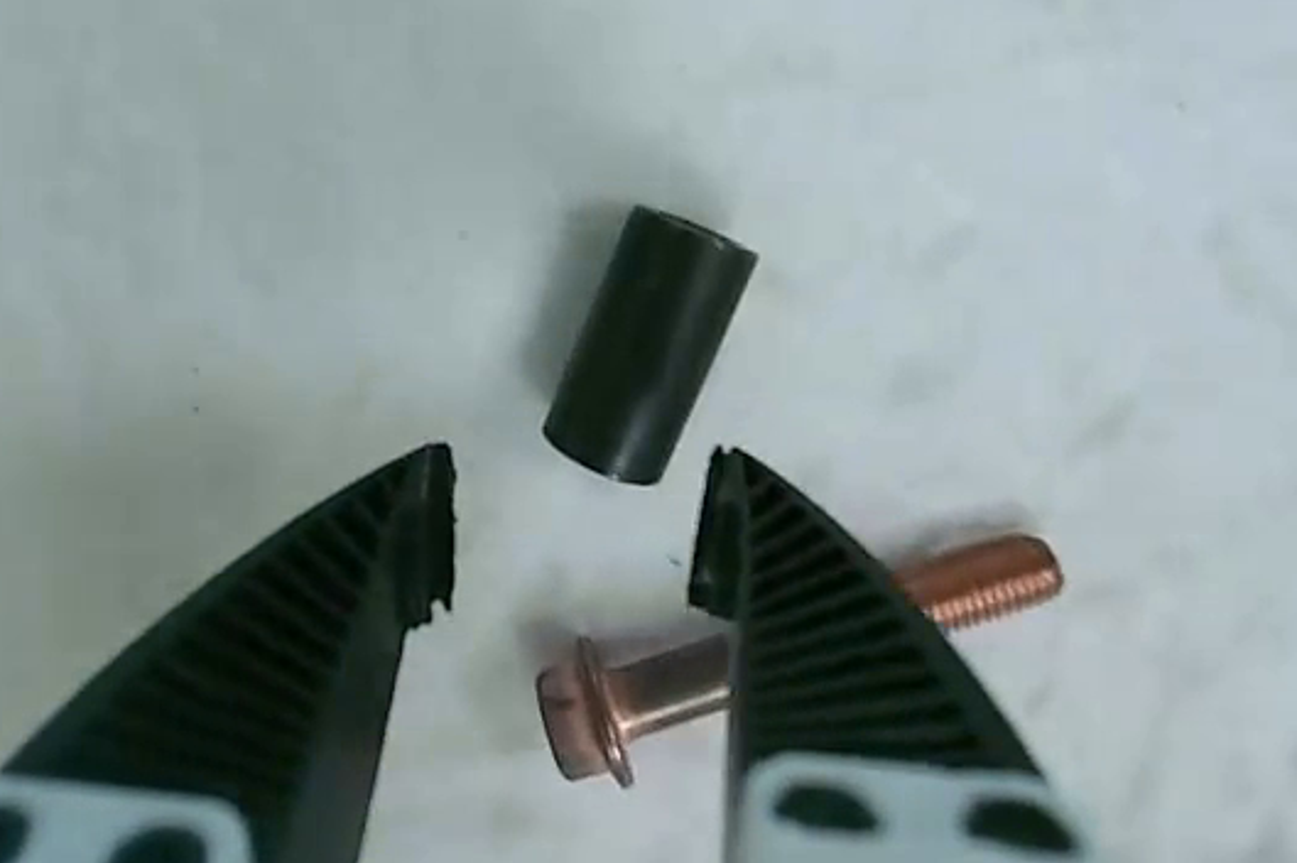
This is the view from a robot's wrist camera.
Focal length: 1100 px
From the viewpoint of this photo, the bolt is 156mm away.
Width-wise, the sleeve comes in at 18mm.
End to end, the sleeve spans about 36mm.
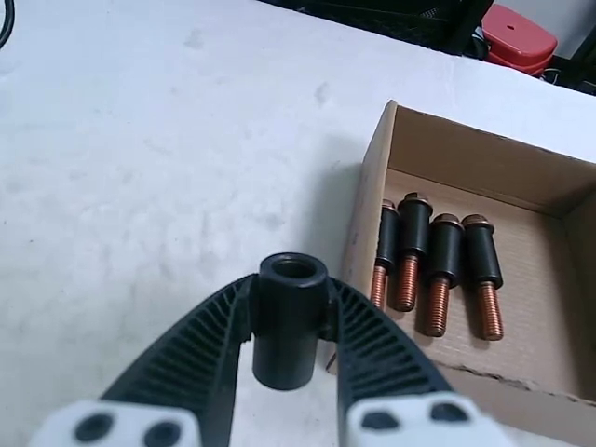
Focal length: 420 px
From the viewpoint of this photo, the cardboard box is 208mm away.
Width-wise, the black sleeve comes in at 23mm.
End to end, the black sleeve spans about 44mm.
